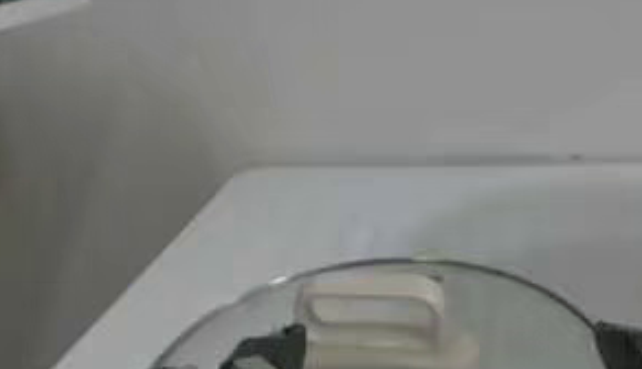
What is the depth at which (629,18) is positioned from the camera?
64.3cm

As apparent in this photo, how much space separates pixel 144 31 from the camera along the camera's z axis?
785 mm

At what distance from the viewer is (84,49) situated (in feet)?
2.663

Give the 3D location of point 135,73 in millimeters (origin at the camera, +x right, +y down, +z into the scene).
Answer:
(-196, -120, 807)

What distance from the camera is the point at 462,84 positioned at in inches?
28.04

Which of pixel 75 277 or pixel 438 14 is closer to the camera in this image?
pixel 438 14

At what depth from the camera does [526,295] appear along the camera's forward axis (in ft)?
1.608

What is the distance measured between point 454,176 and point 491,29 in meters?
0.148

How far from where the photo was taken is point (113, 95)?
0.823 metres

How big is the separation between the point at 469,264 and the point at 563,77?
25.1 cm

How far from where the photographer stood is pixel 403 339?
40.4cm

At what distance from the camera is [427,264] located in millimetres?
552

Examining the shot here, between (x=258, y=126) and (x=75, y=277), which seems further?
(x=75, y=277)

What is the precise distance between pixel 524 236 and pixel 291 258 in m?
0.191

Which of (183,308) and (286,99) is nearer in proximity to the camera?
(183,308)

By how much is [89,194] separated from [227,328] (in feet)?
1.429

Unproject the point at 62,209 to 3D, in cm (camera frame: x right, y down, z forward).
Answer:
(-30.0, 2.9, 89.8)
